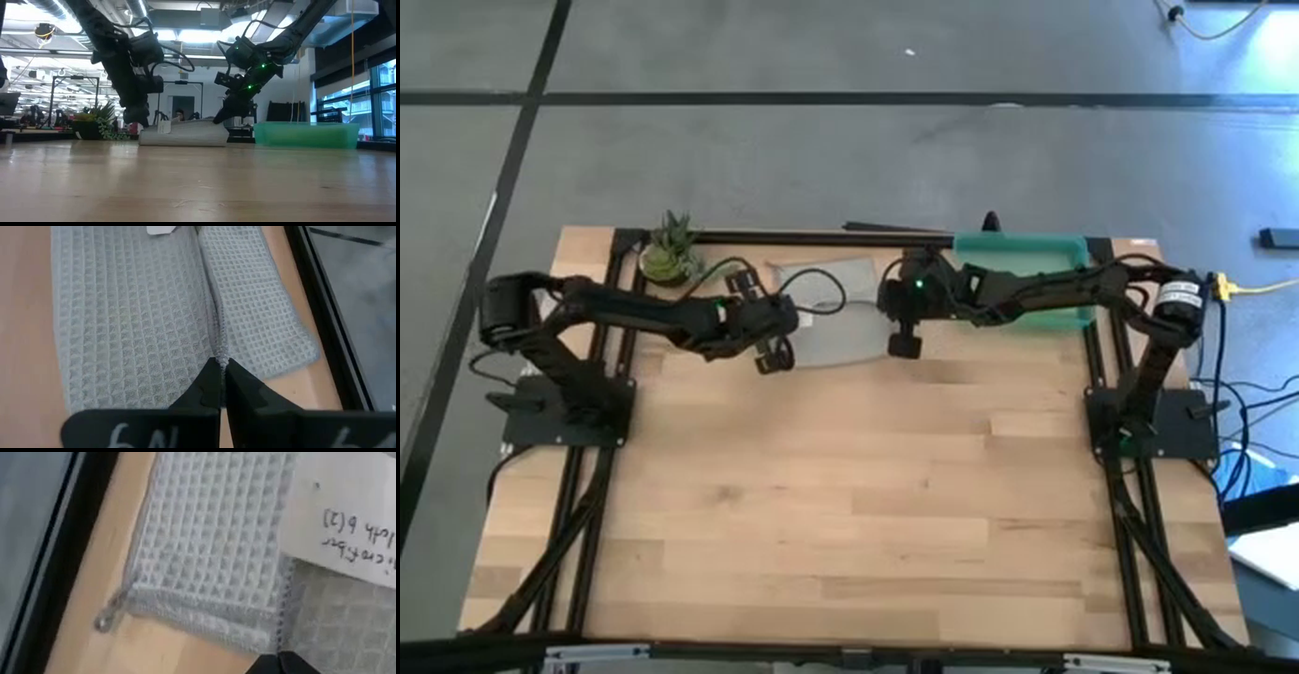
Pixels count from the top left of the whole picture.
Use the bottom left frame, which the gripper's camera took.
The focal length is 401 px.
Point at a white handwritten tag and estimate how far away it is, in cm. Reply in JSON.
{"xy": [366, 503], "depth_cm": 14.7}
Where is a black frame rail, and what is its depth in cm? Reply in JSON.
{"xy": [77, 540], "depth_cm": 23.2}
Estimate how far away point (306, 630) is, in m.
0.155
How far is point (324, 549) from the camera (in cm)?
15.1
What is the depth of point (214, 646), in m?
0.179
